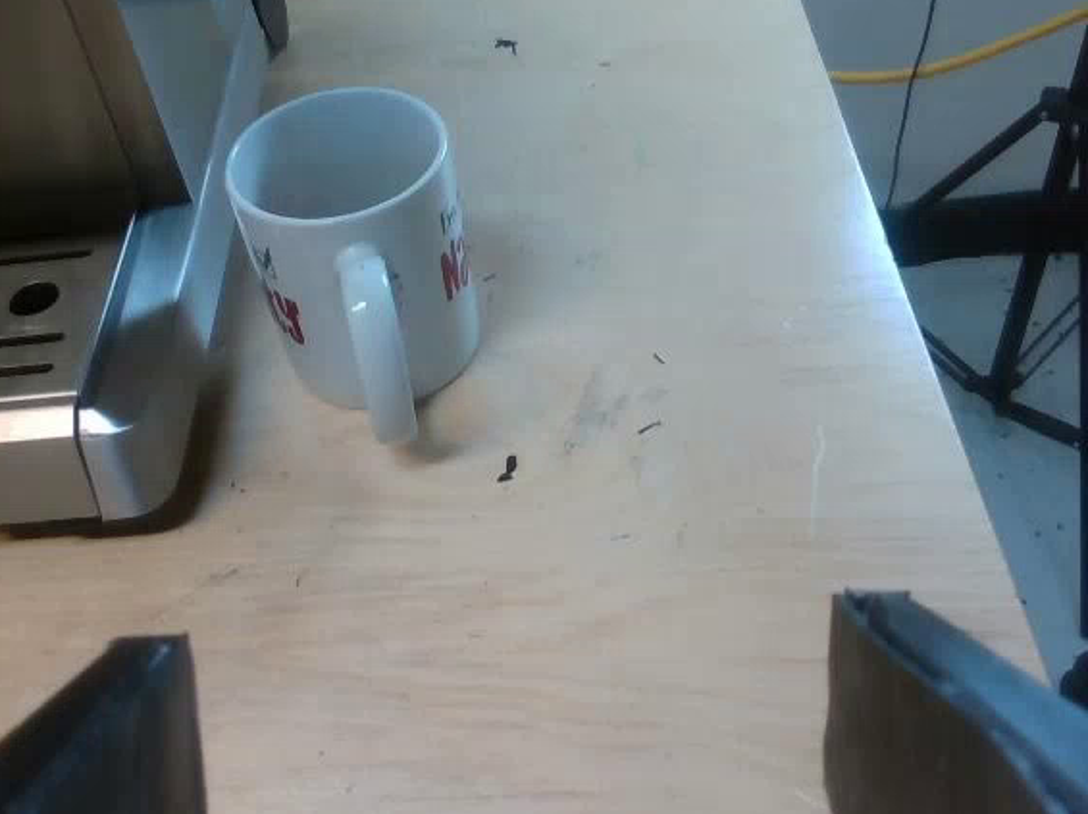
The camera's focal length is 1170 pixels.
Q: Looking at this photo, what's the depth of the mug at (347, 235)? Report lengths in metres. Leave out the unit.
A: 0.400
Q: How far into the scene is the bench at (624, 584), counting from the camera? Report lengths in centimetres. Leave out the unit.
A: 39.9
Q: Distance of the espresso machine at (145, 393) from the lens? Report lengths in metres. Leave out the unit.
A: 0.414
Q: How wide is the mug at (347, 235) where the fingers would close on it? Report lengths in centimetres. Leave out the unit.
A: 7.6
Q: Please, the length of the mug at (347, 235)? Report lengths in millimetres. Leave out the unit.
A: 138
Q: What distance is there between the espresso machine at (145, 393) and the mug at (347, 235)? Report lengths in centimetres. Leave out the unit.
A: 9.1
